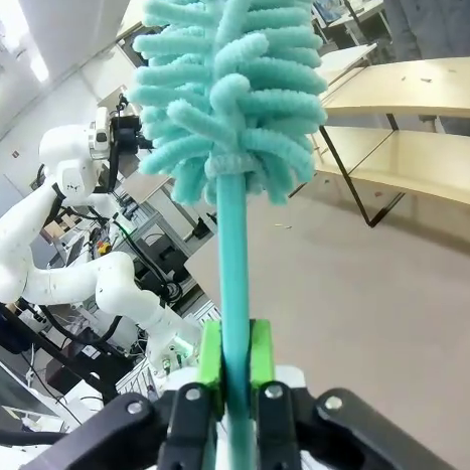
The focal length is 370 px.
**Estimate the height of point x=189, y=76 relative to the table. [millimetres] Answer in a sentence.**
Measured up from the table, point x=189, y=76 is at 564 millimetres.

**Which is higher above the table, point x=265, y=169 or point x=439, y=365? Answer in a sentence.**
The one that's higher is point x=265, y=169.

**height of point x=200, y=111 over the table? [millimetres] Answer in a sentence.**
Point x=200, y=111 is 554 millimetres above the table.

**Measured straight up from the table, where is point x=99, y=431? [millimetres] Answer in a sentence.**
Relative to the table, the height of point x=99, y=431 is 518 millimetres.

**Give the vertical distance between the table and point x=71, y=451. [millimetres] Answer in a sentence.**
Point x=71, y=451 is 523 millimetres above the table.

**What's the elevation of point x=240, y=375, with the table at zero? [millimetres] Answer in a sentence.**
Measured up from the table, point x=240, y=375 is at 480 millimetres.

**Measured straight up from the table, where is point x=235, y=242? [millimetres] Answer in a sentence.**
Point x=235, y=242 is 514 millimetres above the table.

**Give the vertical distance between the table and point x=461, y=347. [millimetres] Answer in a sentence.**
Measured up from the table, point x=461, y=347 is at 0 millimetres.

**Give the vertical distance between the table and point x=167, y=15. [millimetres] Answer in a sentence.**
Measured up from the table, point x=167, y=15 is at 586 millimetres.

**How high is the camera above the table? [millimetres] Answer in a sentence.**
The camera is 569 millimetres above the table.

